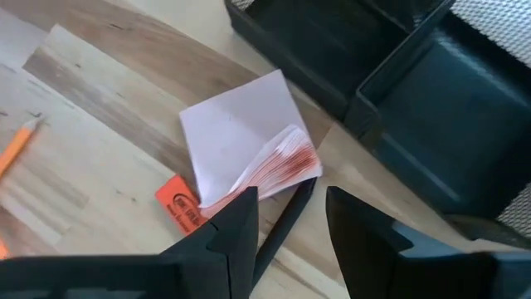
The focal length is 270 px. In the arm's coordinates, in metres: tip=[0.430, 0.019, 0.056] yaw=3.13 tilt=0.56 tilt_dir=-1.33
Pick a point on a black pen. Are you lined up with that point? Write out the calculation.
Black pen: pixel (278, 228)
Going straight down, the gripper lands at: (302, 196)
Offset right in the image: about -0.014 m
Offset up in the image: about -0.019 m
Image right, in the arm's axes = (cos(yaw), sin(yaw)) = (cos(3.13), sin(3.13)) = (-1.000, 0.012)
Image up, in the arm's axes = (-sin(yaw), cos(yaw)) = (-0.012, -1.000)
Move = offset right * image right + offset up * image up = -0.014 * (-1.000, 0.012) + (-0.019) * (-0.012, -1.000) = (0.014, 0.019) m
Goal = tip + move = (0.430, 0.019) + (0.014, 0.019) = (0.444, 0.038) m
Length of the move = sqrt(0.014^2 + 0.019^2) = 0.024 m
Lined up (within 0.02 m)? 0.024 >= 0.02, so no
